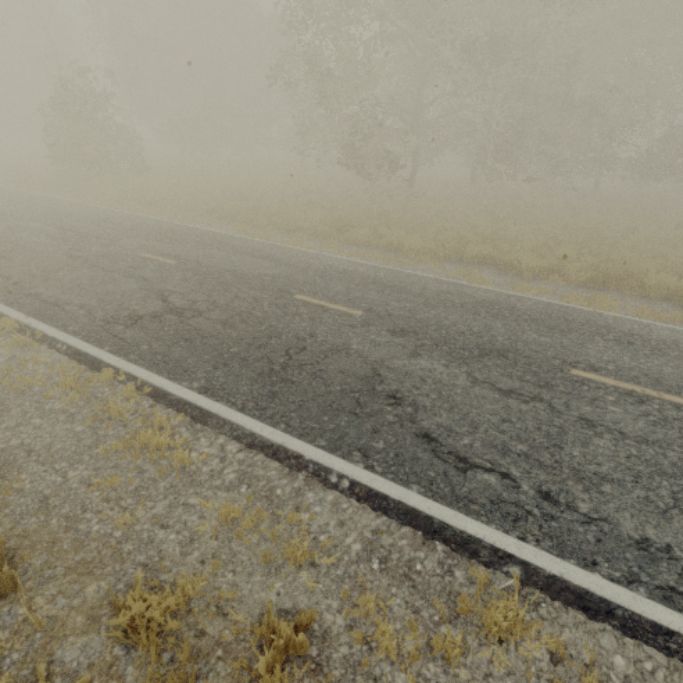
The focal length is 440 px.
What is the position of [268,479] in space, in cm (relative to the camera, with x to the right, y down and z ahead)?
(-78, 145, 470)

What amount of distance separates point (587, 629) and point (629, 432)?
2.77 metres

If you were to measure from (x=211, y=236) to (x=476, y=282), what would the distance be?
774cm

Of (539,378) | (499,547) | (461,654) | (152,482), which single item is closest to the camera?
(461,654)

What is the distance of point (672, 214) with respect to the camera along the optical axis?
72.2 feet

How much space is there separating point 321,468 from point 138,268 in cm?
733

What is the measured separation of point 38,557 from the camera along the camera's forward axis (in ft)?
12.1

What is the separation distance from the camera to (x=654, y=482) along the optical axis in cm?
489

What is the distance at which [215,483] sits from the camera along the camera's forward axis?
15.1 feet

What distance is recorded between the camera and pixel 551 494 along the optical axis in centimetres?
463

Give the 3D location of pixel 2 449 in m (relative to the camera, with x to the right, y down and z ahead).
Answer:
(-3.79, 1.20, 4.77)

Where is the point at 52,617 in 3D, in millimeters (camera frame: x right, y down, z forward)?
(-2179, 2064, 3286)

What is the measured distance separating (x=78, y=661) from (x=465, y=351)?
5973 millimetres

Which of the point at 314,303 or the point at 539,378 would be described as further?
the point at 314,303

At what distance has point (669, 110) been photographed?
24486 mm

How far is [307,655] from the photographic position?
3.26m

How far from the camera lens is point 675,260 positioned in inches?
531

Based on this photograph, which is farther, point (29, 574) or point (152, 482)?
point (152, 482)

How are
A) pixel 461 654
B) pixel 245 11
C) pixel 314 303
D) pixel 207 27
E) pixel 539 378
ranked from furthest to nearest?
1. pixel 245 11
2. pixel 207 27
3. pixel 314 303
4. pixel 539 378
5. pixel 461 654

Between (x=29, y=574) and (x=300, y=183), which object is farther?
(x=300, y=183)

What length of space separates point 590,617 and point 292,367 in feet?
13.8

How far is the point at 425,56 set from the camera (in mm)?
22537
